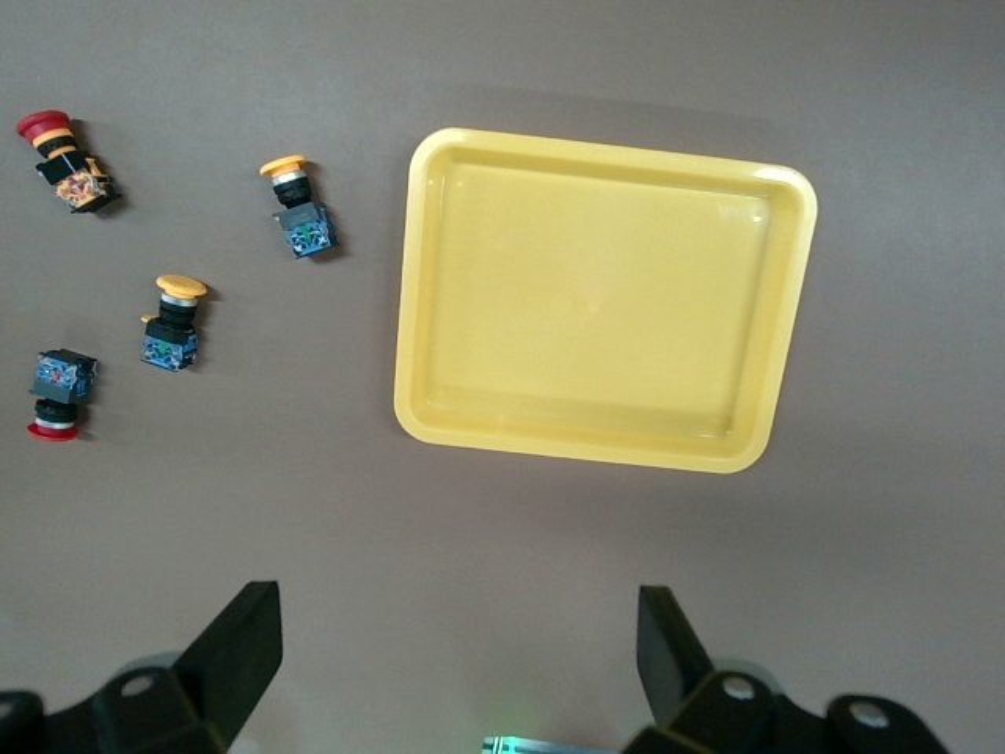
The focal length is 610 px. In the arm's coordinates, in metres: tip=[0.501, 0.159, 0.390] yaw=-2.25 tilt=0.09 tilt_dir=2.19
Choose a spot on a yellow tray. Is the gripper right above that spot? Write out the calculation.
Yellow tray: at (602, 294)
Spot straight below the gripper: (500, 357)
Error right in the picture ≈ 0.090 m
Error up in the picture ≈ 0.057 m
Picture right, in the arm's axes = (cos(yaw), sin(yaw)) = (cos(-2.25), sin(-2.25)) = (-0.628, -0.778)
Picture up, in the arm's axes = (-sin(yaw), cos(yaw)) = (0.778, -0.628)
Move = error right × picture right + error up × picture up = 0.090 × (-0.628, -0.778) + 0.057 × (0.778, -0.628) = (-0.012, -0.106) m
Goal = tip + move = (0.501, 0.159) + (-0.012, -0.106) = (0.489, 0.053) m
Length of the move = √((-0.012)² + (-0.106)²) = 0.107 m
Lined up (within 0.02 m)? 0.107 ≥ 0.02, so no
